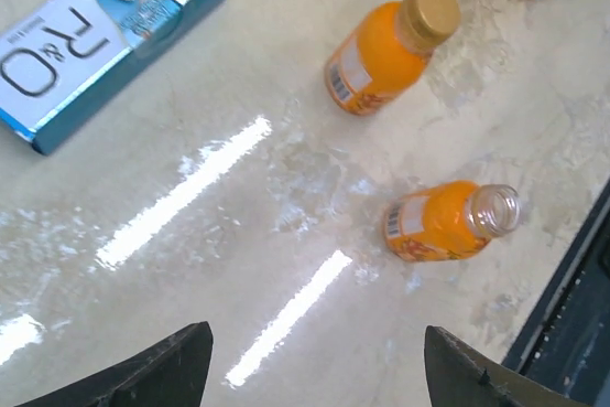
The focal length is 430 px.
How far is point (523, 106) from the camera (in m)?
0.500
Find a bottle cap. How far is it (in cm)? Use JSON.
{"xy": [428, 19], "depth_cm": 28.3}
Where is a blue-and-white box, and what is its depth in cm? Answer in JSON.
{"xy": [60, 65], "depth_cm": 25.1}
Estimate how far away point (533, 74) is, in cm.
51.3
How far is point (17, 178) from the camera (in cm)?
26.9
